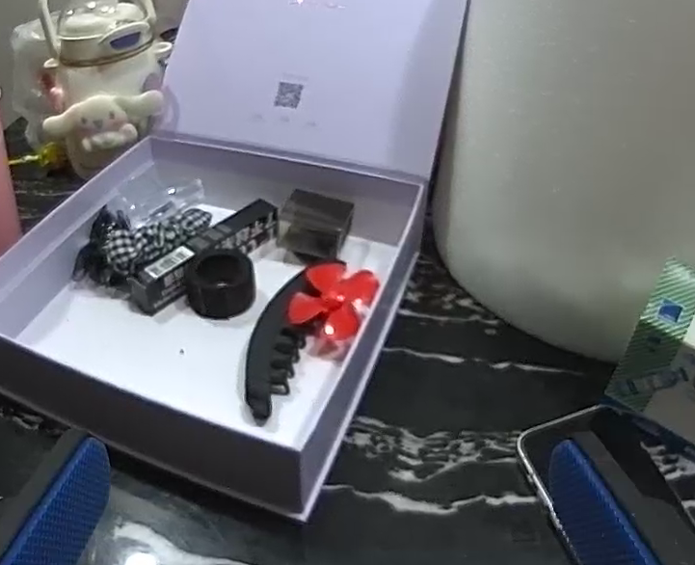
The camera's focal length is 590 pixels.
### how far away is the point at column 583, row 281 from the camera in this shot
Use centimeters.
Approx. 33 centimeters

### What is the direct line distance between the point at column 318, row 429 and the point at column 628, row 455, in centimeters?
Approx. 17 centimeters

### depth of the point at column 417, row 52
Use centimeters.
Approx. 39 centimeters

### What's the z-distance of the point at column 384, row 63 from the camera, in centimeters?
Approx. 40 centimeters

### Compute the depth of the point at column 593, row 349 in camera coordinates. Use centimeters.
Approx. 34 centimeters

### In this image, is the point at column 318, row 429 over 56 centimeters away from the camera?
No

